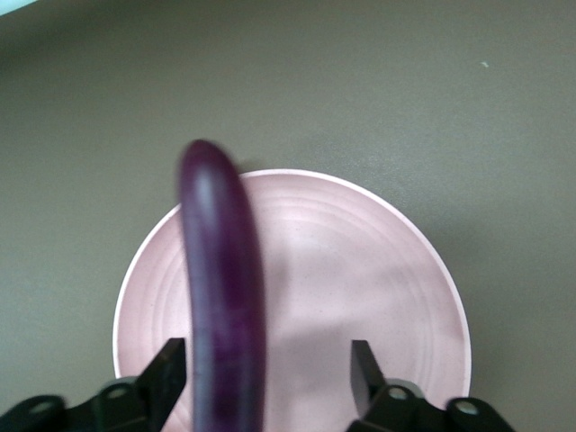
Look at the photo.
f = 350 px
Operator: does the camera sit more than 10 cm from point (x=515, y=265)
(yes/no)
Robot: Yes.
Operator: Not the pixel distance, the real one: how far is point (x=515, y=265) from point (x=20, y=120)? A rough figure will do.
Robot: Approx. 34 cm.
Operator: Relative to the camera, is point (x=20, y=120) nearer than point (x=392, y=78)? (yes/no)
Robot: No.
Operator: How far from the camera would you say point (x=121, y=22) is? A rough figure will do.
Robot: Approx. 24 cm.
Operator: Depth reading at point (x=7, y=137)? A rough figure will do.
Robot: Approx. 25 cm.
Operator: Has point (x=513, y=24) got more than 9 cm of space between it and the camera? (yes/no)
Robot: Yes.
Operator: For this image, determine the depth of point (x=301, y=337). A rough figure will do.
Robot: Approx. 20 cm.
